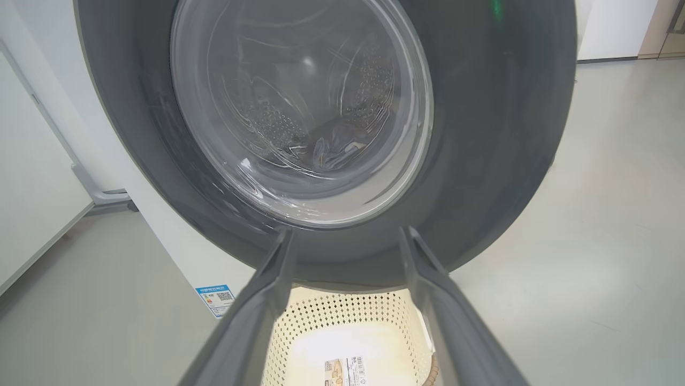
Operator: Camera distance of the spot at 63,45?
Robot: 26.3 centimeters
Operator: Distance of the spot at 157,347 from the lens?
Robot: 52.8 centimeters
Operator: distance from camera to the spot at 84,103?
Robot: 30.1 centimeters
Operator: I need to know: is the spot at 88,44 over 62 centimeters from the camera? Reply YES or NO.
Robot: NO
